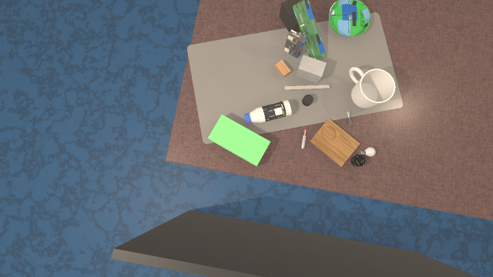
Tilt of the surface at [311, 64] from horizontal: 0 degrees
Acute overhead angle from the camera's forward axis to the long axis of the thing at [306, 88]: 86 degrees
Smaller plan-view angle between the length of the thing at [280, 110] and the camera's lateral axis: 15 degrees
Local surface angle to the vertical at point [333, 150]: 90 degrees
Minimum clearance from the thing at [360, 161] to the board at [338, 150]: 7 mm
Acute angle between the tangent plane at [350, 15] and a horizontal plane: 0 degrees
